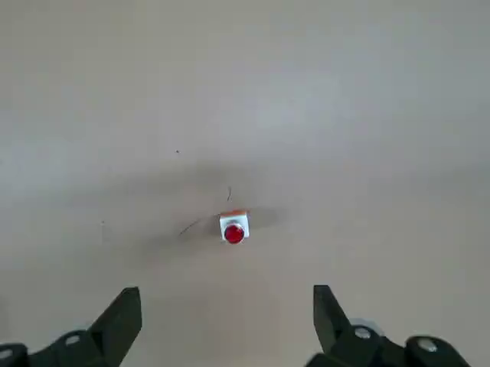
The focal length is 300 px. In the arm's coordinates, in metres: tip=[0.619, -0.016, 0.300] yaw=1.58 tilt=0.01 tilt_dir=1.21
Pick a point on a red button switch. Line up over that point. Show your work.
Red button switch: pixel (233, 228)
Spot straight below the gripper: (239, 197)
Error right in the picture: about -0.006 m
Error up in the picture: about -0.026 m
Picture right, in the arm's axes = (cos(yaw), sin(yaw)) = (cos(1.58), sin(1.58)) = (-0.009, 1.000)
Picture up, in the arm's axes = (-sin(yaw), cos(yaw)) = (-1.000, -0.009)
Move = error right * picture right + error up * picture up = -0.006 * (-0.009, 1.000) + (-0.026) * (-1.000, -0.009) = (0.026, -0.006) m
New position = tip + move = (0.619, -0.016) + (0.026, -0.006) = (0.645, -0.022) m
Distance to move = sqrt(0.026^2 + (-0.006)^2) = 0.027 m
Lined up before the move (within 0.02 m)? 0.027 >= 0.02, so no
